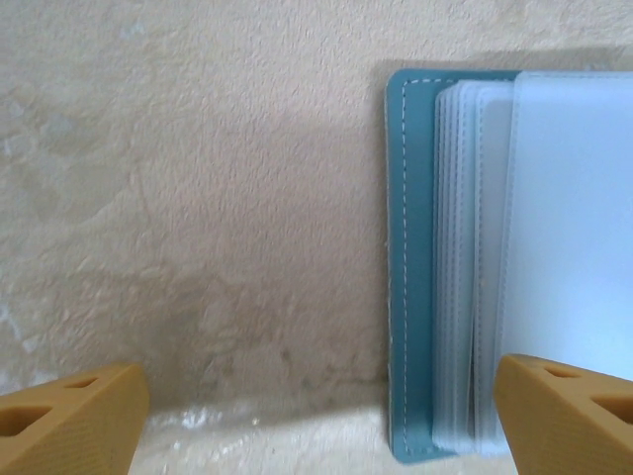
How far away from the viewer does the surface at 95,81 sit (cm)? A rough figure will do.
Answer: The depth is 9cm.
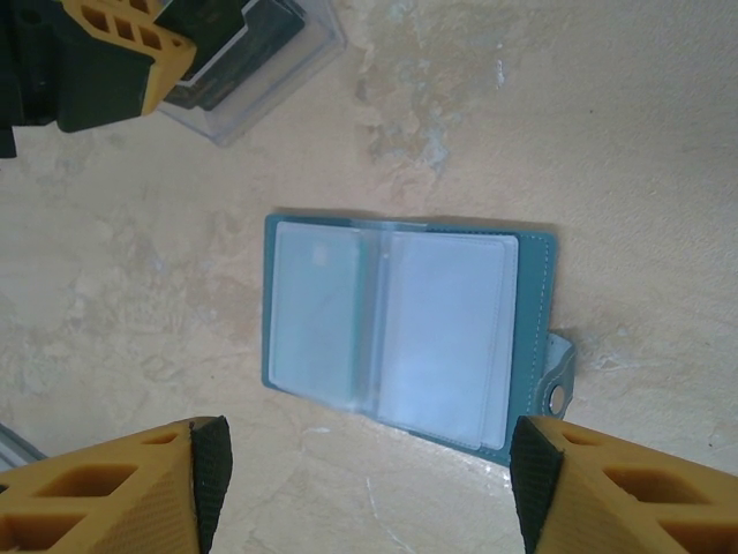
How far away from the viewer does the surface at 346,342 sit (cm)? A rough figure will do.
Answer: The depth is 24cm.
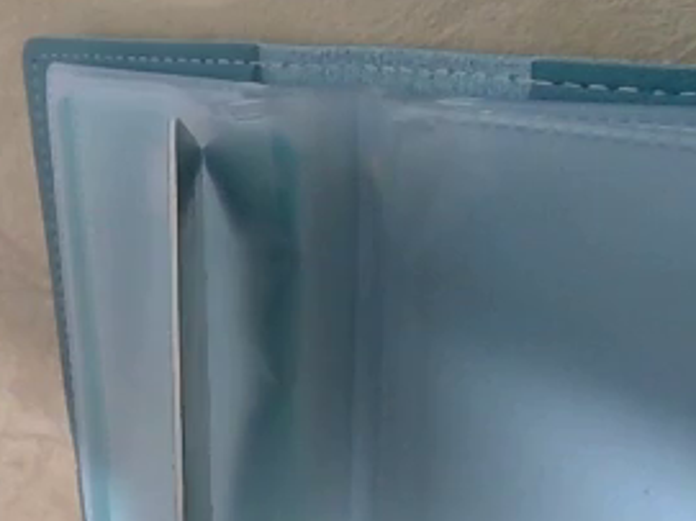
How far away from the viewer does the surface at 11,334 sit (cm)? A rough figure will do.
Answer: The depth is 22cm.
